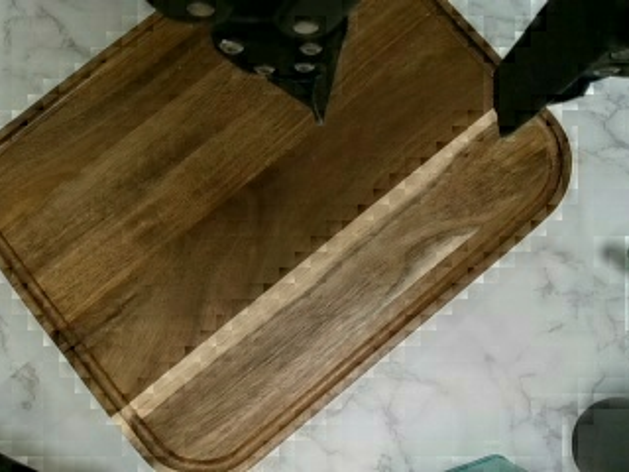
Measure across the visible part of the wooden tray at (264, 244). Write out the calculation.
True size ≈ 39.1 cm
Edge pixels: (61, 349), (468, 23)
Apparent size = sqrt((468 - 61)^2 + (349 - 23)^2) = 521 px
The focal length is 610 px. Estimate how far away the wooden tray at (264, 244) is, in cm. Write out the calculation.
Depth = focal length * true size / apparent size = 610 * 39.1 / 521 = 45.8 cm
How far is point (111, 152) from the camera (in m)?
0.459
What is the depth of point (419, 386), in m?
0.445
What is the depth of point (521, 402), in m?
0.445
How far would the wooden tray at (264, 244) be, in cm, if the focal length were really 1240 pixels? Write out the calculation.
Depth = focal length * true size / apparent size = 1240 * 39.1 / 521 = 93.1 cm
